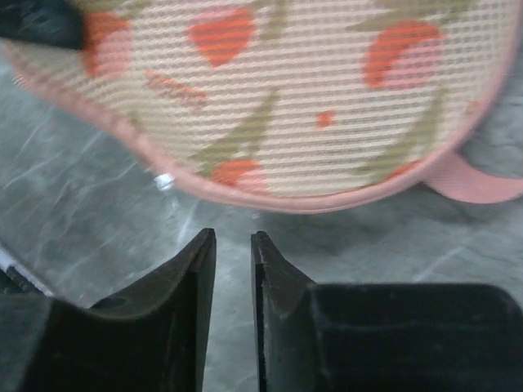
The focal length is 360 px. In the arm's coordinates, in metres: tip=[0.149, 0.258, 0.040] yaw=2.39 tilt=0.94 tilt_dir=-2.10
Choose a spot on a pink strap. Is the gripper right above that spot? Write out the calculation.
Pink strap: pixel (462, 183)
Going straight down, the gripper lands at: (254, 233)
Error right in the picture ~ 0.096 m
Error up in the picture ~ 0.024 m
Picture right, in the arm's axes = (cos(yaw), sin(yaw)) = (cos(2.39), sin(2.39)) = (-0.731, 0.683)
Picture up, in the arm's axes = (-sin(yaw), cos(yaw)) = (-0.683, -0.731)
Move = error right * picture right + error up * picture up = 0.096 * (-0.731, 0.683) + 0.024 * (-0.683, -0.731) = (-0.087, 0.048) m
Goal = tip + move = (0.149, 0.258) + (-0.087, 0.048) = (0.062, 0.306) m
Length of the move = sqrt((-0.087)**2 + 0.048**2) = 0.099 m
Lined up (within 0.02 m)? 0.099 >= 0.02, so no
